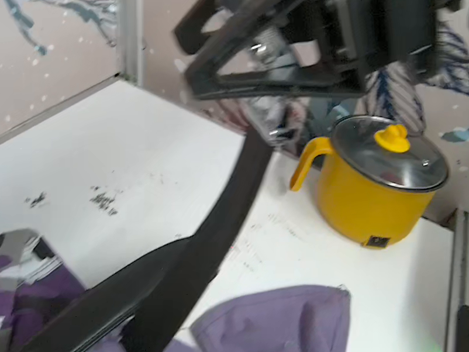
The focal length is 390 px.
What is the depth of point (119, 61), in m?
0.897
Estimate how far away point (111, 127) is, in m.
0.730
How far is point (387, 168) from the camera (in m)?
0.540
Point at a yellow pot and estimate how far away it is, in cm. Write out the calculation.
Pixel: (384, 173)
Endpoints: (314, 138), (422, 213)
Size in the image = √((422 − 314)² + (213 − 138)²) = 131 px
Real size ≈ 17.9 cm
Depth = focal length × real size / size in the image = 390 × 17.9 / 131 = 53.3 cm
